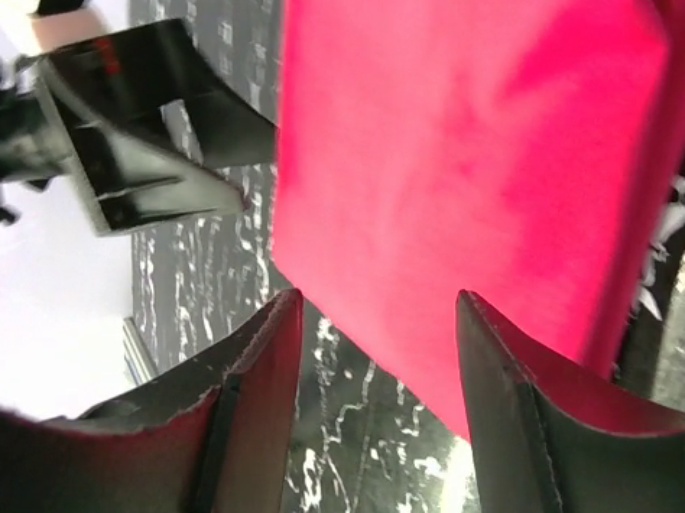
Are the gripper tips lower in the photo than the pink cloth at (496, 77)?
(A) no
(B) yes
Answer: B
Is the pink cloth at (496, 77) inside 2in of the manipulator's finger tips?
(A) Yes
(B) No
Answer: B
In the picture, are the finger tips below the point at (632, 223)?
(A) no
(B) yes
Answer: B
